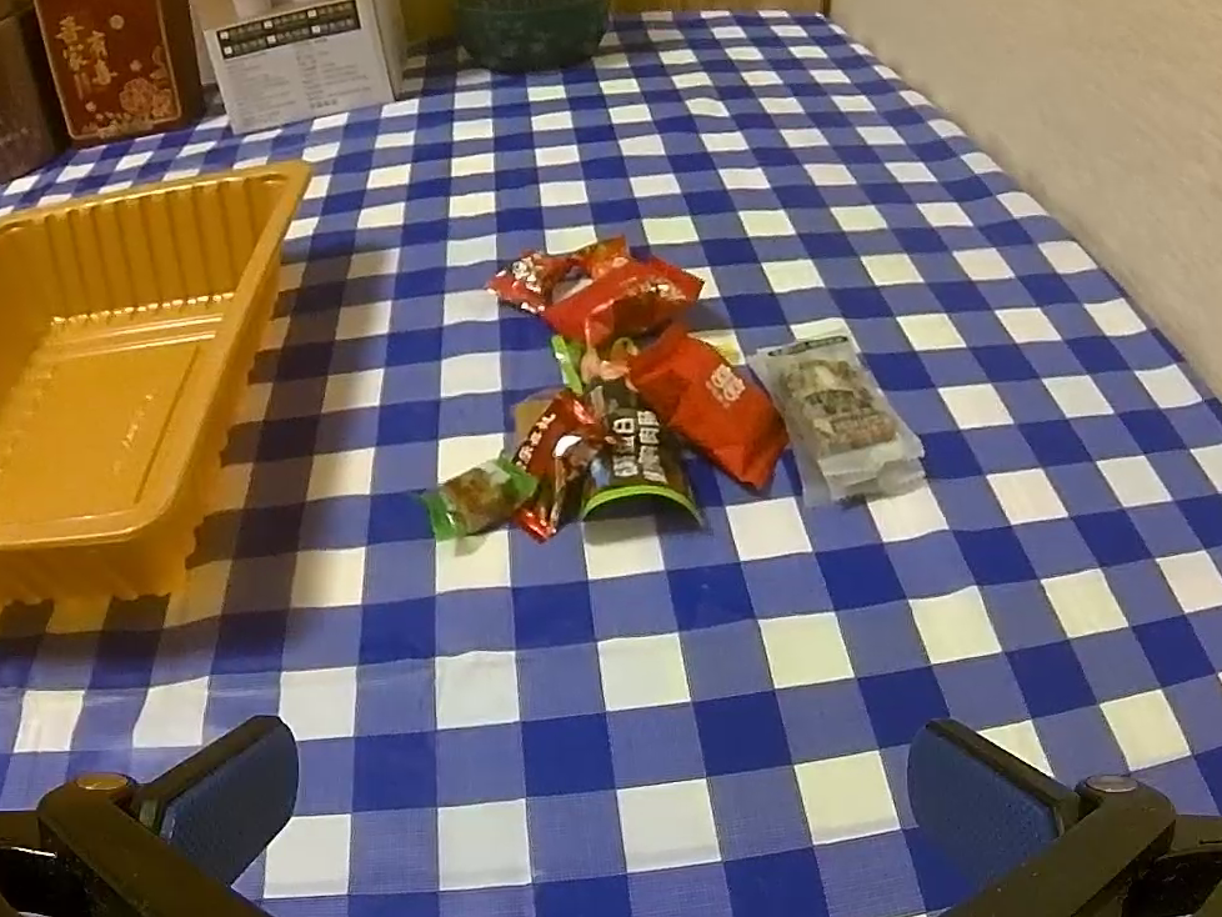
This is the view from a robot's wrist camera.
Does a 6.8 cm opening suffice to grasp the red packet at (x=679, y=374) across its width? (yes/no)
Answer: yes
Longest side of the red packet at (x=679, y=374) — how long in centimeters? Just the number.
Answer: 7.0
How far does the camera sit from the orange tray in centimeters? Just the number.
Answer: 41.4
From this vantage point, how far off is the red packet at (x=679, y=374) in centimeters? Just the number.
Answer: 35.8
